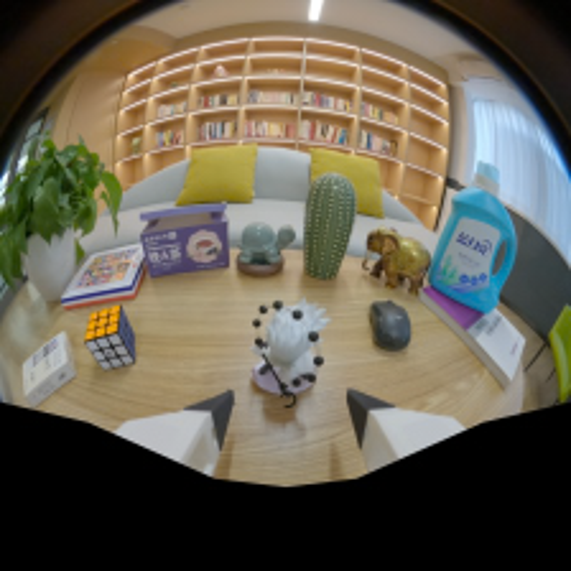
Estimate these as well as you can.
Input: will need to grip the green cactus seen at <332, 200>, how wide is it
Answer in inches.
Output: My estimate is 2.9 inches.
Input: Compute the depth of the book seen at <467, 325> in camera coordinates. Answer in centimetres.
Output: Roughly 27.0 centimetres from the viewpoint.
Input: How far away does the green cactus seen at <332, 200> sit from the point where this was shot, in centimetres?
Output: Looks like 30.9 centimetres.
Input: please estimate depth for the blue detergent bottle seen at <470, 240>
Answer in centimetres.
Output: Maybe 27.0 centimetres.
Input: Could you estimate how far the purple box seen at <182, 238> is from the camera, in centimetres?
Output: Somewhere near 34.7 centimetres.
